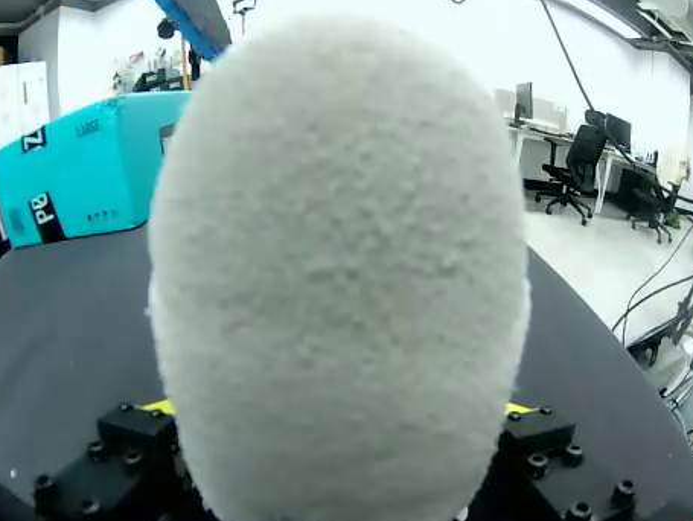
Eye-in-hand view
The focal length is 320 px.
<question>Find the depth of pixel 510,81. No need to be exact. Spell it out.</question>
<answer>two hundred seventy-nine centimetres</answer>
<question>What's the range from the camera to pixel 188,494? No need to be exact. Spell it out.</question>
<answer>six centimetres</answer>
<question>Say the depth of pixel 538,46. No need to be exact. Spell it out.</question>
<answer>two hundred fifty-seven centimetres</answer>
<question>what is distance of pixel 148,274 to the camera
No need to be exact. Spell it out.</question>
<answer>twenty-two centimetres</answer>
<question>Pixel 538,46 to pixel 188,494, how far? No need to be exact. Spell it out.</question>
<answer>four hundred twenty-two centimetres</answer>
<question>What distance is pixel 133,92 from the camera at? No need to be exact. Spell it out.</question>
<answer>two hundred twenty centimetres</answer>
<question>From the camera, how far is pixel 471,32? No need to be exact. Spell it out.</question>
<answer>two hundred fifty-four centimetres</answer>
